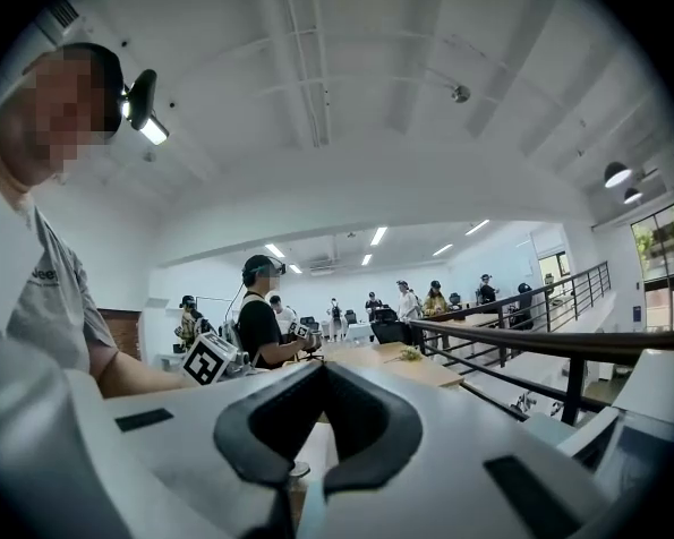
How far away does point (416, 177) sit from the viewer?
2.086m

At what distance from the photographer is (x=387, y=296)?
4.686 meters

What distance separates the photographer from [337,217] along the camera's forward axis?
77.59 inches

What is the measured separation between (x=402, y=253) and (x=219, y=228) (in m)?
4.507

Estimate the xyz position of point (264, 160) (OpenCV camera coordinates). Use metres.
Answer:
(-1.027, -1.611, 2.143)

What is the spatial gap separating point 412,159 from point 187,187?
3.553m

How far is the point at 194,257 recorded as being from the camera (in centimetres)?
196.6

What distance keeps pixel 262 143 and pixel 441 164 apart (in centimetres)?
255.4

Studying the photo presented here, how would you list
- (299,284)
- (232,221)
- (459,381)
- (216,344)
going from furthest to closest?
(299,284), (232,221), (459,381), (216,344)

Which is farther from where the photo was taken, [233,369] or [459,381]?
[459,381]

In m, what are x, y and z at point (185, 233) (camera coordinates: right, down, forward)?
(-2.195, -0.551, 1.946)

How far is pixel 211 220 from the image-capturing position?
1976 mm

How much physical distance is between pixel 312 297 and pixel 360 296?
1348 mm

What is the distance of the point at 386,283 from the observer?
4752 mm

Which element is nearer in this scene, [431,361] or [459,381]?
[459,381]

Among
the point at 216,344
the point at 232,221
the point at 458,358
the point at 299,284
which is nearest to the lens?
the point at 216,344

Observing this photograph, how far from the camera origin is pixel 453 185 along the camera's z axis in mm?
2081

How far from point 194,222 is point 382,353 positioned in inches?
116.55

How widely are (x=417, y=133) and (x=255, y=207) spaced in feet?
8.463

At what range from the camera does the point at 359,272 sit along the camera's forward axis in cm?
479.9

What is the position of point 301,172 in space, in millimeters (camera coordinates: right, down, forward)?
(-450, -1297, 2092)

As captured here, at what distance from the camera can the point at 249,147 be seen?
6.411 feet

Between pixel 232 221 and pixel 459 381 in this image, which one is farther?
pixel 232 221
